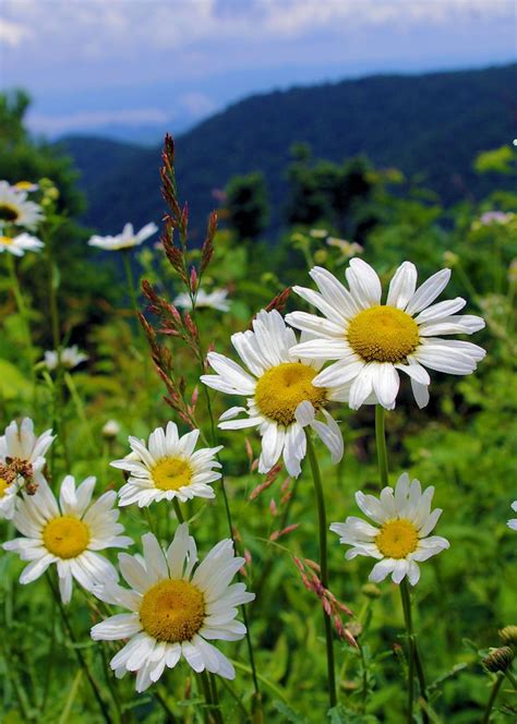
1. I'd like the distance from the camera to the flower disc floret at 383,335. Use cm.
Maybe 28.8 cm.
2. Determine whether the flower stem at 324,564 is positioned at a distance of less than 40 cm from the camera.
Yes
3. What's the distance from my viewpoint to the white daisy flower at 384,333 (cm)?
28.8 cm from the camera.
4. Would the spot at pixel 386,509 be more than 20 cm from the camera in this shot?
Yes
5. Find the distance between the spot at pixel 410,505 and the white daisy flower at 384,333. Use cm.
Best guess: 5.4 cm.
